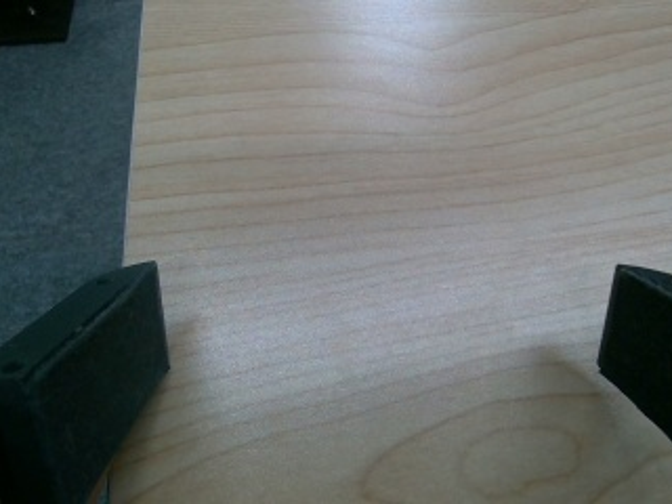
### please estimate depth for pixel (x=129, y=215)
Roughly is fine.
Depth: 11 cm.

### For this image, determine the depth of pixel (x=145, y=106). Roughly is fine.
That's 13 cm.

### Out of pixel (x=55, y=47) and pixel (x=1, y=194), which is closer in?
Should be pixel (x=1, y=194).

